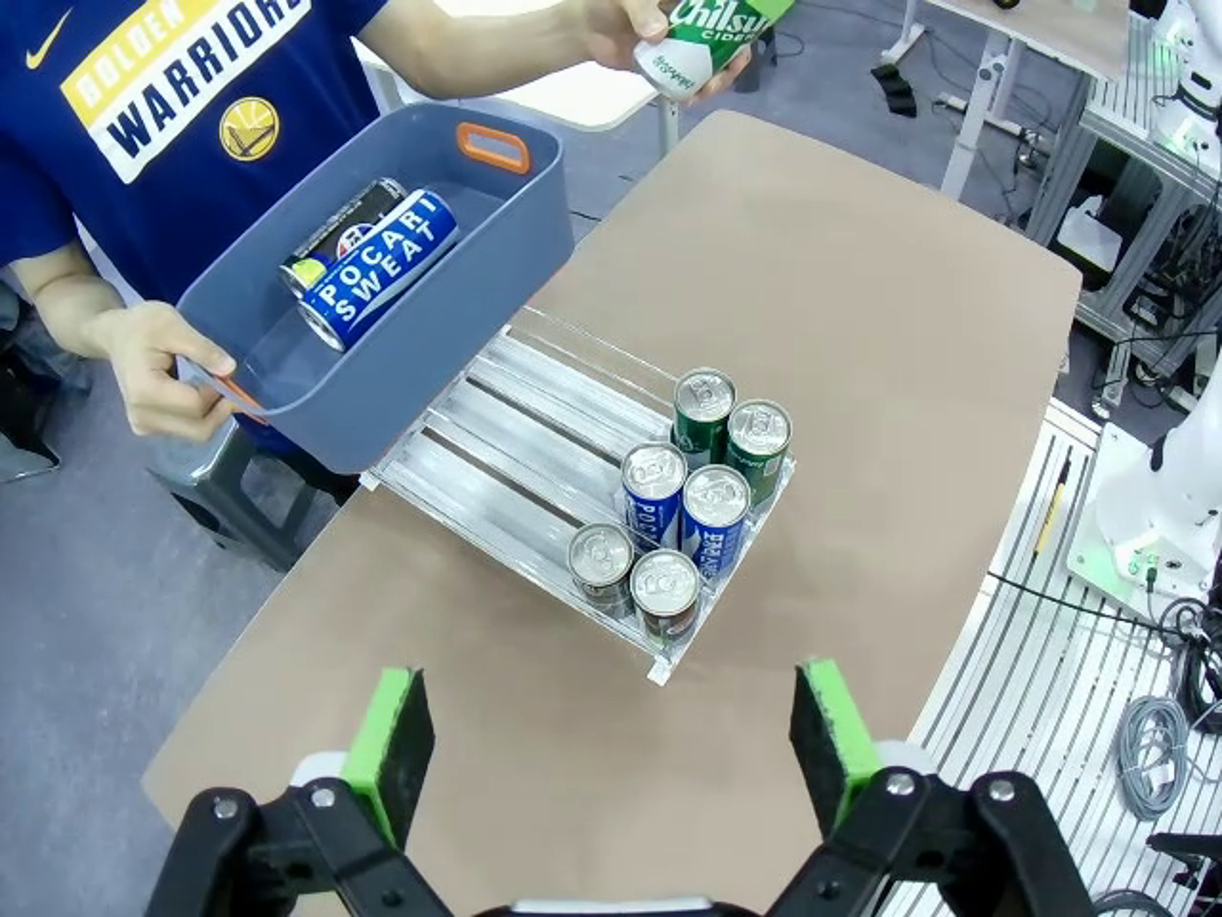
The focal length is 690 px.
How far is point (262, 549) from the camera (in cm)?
151.1
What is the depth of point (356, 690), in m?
0.607
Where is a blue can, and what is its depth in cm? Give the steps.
Position in the image: (715, 491)
Edges: (682, 521), (743, 521)
Span in pixels = 743 − 682 = 61 px
Physical span ≈ 4.6 cm
Distance = focal length × physical span ÷ span in pixels = 690 × 4.6 ÷ 61 = 52.0 cm
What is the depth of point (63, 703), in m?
1.444
